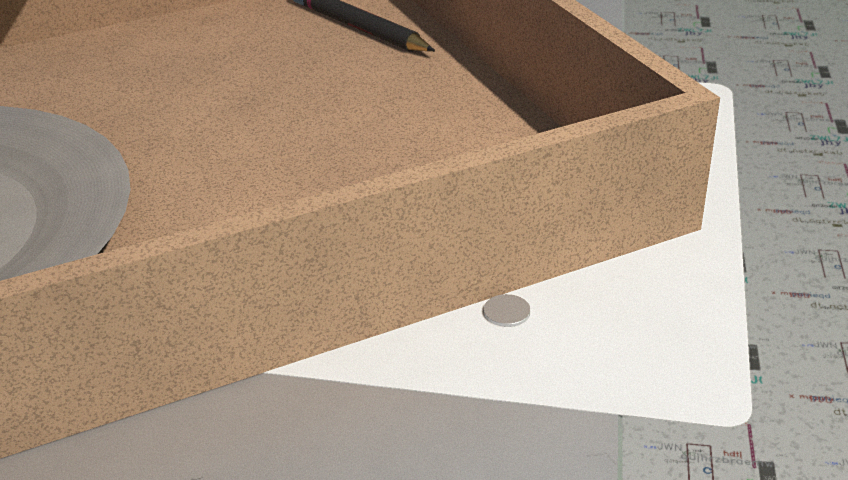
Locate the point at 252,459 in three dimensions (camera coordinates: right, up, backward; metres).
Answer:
(-0.068, -0.087, -0.428)

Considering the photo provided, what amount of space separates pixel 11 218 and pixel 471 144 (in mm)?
250

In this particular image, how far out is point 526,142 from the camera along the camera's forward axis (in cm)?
47.3

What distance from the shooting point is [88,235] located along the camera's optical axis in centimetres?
52.8

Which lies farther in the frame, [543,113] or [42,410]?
[543,113]

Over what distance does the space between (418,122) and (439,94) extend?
0.036 m

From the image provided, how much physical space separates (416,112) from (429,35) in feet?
0.349

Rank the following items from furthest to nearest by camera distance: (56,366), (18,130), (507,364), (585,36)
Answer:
(18,130), (585,36), (507,364), (56,366)

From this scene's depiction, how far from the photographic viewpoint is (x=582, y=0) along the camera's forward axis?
0.778 metres

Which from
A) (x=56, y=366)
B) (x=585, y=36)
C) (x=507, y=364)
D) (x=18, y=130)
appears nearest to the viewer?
(x=56, y=366)

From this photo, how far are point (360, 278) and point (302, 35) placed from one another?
31.9cm

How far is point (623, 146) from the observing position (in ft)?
1.607

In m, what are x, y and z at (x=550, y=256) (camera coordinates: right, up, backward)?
(0.059, -0.008, -0.507)

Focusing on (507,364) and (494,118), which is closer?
(507,364)

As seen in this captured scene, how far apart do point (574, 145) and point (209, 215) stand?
200 millimetres

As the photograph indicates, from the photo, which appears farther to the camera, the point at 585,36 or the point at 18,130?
the point at 18,130

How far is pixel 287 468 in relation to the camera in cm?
42.4

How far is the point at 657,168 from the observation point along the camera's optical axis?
0.507m

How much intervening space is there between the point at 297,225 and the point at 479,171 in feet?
0.271

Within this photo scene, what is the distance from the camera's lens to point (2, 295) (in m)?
0.396

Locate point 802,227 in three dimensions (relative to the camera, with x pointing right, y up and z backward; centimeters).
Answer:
(63.5, 2.1, -181.2)

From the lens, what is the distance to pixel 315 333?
46.9 cm

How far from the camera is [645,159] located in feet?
1.642
